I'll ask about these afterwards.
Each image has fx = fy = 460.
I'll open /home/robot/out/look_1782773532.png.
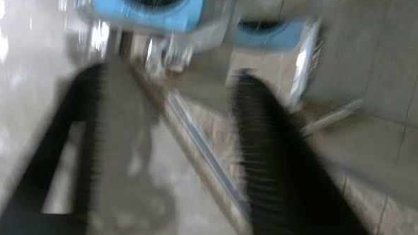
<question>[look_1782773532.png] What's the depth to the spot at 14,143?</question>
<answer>About 53.3 cm from the camera.</answer>
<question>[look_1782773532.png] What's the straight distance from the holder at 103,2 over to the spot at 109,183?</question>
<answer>The distance is about 28.2 cm.</answer>
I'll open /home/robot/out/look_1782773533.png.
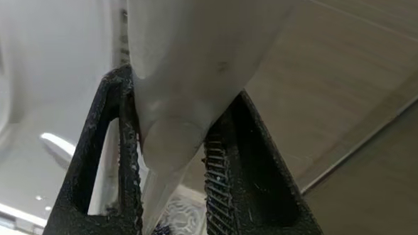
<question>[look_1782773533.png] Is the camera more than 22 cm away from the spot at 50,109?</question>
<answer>yes</answer>
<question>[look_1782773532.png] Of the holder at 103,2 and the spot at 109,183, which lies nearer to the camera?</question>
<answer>I'd say the holder at 103,2.</answer>
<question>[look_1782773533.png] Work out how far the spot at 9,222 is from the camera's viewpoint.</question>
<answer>It's roughly 46.6 cm from the lens.</answer>
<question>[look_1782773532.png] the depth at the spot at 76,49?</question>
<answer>Estimated at 54.1 cm.</answer>
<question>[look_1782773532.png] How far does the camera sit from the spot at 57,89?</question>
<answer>Approximately 54.1 cm.</answer>
